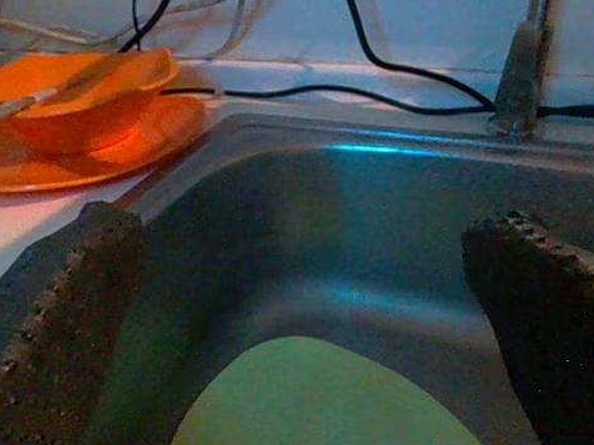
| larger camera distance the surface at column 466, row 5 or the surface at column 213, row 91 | surface at column 213, row 91 |
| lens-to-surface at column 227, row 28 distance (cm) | 50.0 |
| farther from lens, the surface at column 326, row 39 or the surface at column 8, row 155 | surface at column 326, row 39 |
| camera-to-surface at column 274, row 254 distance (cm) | 44.4 |
